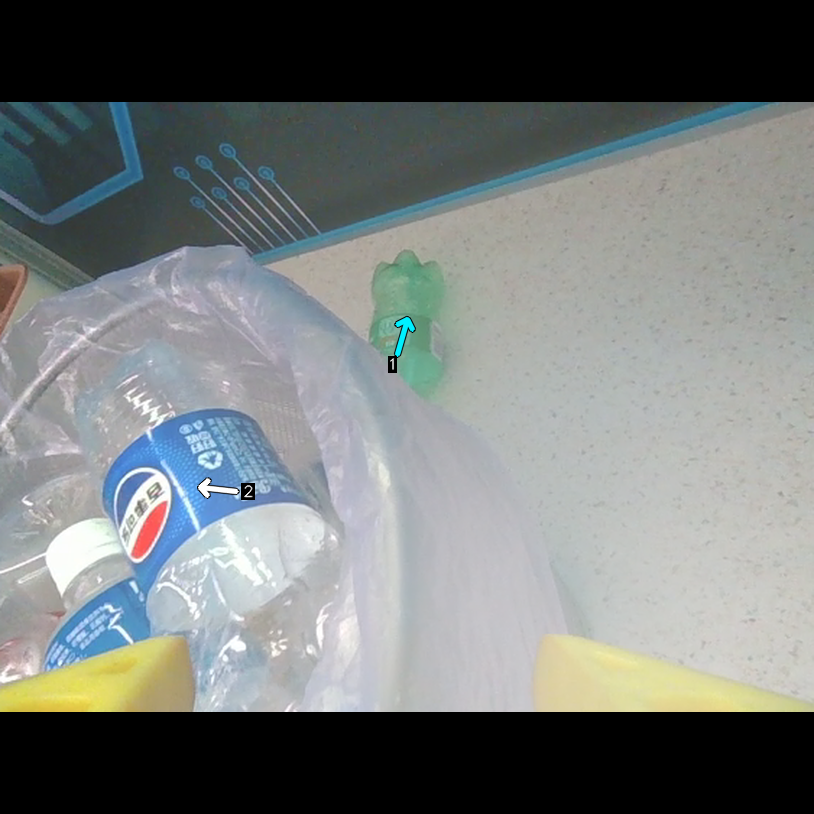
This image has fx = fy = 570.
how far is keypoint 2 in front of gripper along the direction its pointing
Along the tool axis, keypoint 2 sits beyond the tool tip by 6.6 cm.

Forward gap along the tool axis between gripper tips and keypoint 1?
Along the gripper's pointing direction, keypoint 1 lies ahead of the fingertips by 37.8 cm.

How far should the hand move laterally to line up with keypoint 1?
The off-center distance of keypoint 1 from the gripper centerline is 3.9 cm right.

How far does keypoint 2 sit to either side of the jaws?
The TCP must translate sideways to align with keypoint 2, by 4.3 cm left.

